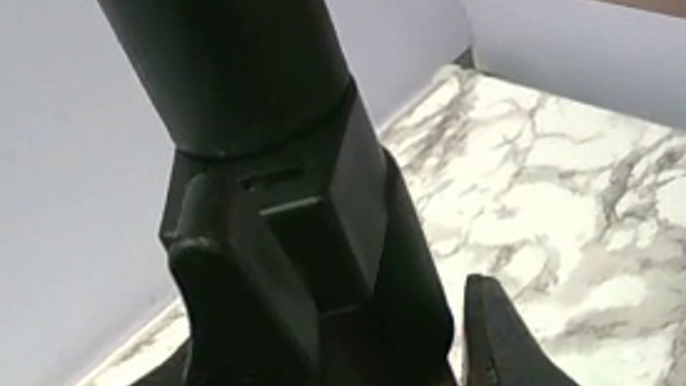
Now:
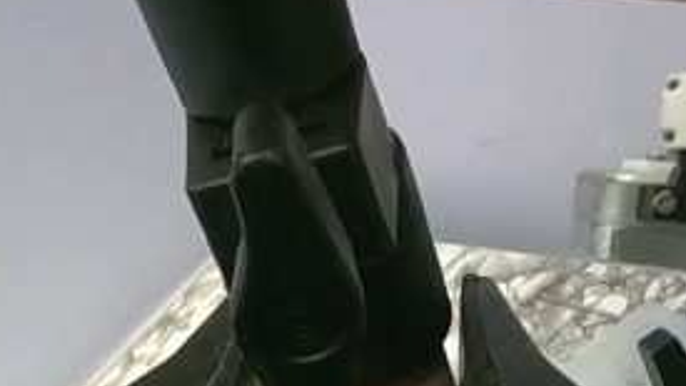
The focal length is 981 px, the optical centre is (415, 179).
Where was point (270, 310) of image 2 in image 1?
on the gripper
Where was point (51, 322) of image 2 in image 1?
hidden
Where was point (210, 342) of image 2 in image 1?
on the gripper
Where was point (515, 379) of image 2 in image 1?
on the gripper
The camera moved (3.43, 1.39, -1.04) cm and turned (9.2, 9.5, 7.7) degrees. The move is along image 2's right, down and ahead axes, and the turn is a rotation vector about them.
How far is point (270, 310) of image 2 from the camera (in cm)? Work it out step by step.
In image 1: it moves with the camera, so can't triangulate
Depth by eye ~ 9.9 cm
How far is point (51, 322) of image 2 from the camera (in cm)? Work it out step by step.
In image 1: hidden, so can't triangulate
Depth by eye ~ 75.8 cm
